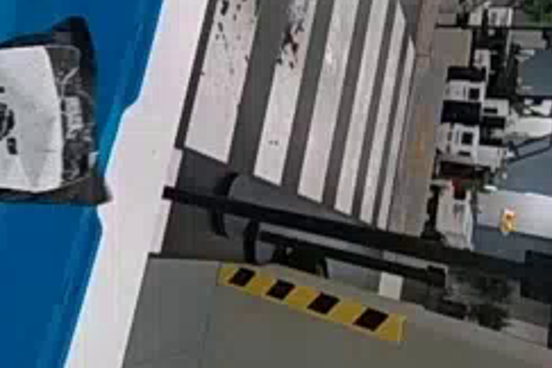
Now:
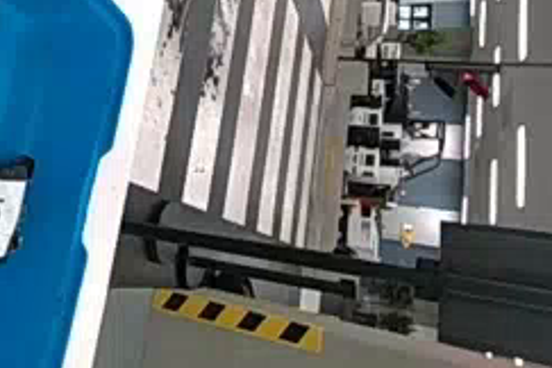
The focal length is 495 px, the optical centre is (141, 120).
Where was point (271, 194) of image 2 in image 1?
[352, 172]
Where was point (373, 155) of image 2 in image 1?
[472, 133]
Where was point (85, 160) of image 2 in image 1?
[102, 110]
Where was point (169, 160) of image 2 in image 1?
[240, 130]
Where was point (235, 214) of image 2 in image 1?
[311, 191]
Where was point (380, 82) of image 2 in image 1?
[484, 53]
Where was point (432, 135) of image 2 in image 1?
[546, 113]
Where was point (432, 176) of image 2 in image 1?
[543, 158]
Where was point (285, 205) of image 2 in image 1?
[367, 185]
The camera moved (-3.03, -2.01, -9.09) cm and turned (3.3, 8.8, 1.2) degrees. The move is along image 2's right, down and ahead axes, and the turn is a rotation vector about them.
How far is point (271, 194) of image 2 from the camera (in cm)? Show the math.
In image 1: (352, 172)
Lens distortion: small
Corrected for the turn = (352, 172) rotated by (-3.3, -8.8, -1.2) degrees = (269, 194)
Disparity in x = 269 - 271 = -2 px, too small to triangulate
Estimated depth ~ 447.0 cm
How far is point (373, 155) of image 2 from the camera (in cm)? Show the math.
In image 1: (472, 133)
Lens distortion: small
Corrected for the turn = (472, 133) rotated by (-3.3, -8.8, -1.2) degrees = (373, 154)
Disparity in y = 154 - 155 = -1 px, too small to triangulate
Estimated depth ~ 849.5 cm
